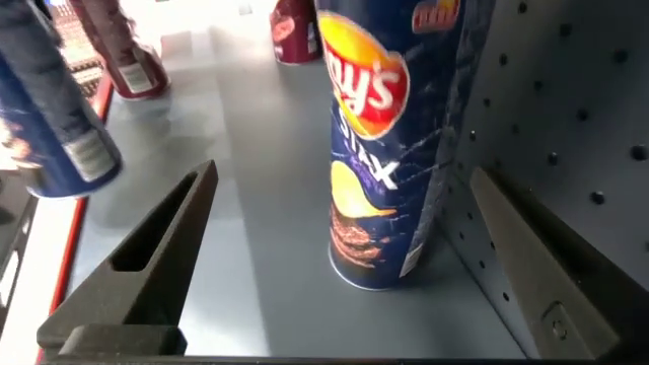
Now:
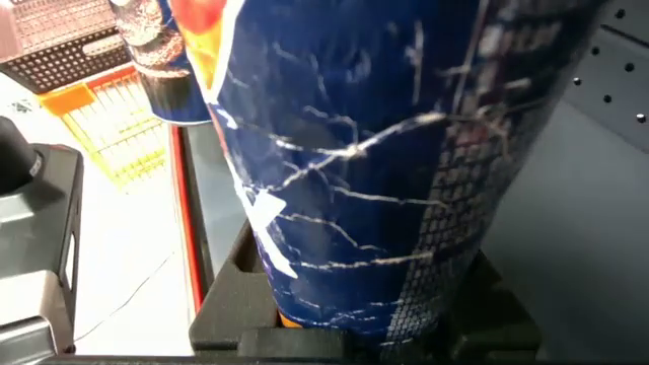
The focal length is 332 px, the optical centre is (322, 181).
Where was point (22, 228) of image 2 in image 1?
out of view
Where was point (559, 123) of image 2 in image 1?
hidden
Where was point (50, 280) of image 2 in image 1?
out of view
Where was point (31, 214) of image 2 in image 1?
out of view
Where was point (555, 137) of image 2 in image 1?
hidden
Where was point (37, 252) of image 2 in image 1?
out of view
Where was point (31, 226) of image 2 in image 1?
out of view
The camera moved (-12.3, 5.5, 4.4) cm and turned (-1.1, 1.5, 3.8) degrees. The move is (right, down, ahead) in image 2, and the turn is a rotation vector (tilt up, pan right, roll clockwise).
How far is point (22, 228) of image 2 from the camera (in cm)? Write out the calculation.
Same point in image 1: out of view, so can't triangulate
Estimated depth ≈ 34.4 cm
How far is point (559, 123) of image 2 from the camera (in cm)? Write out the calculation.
Same point in image 1: hidden, so can't triangulate
Estimated depth ≈ 25.5 cm
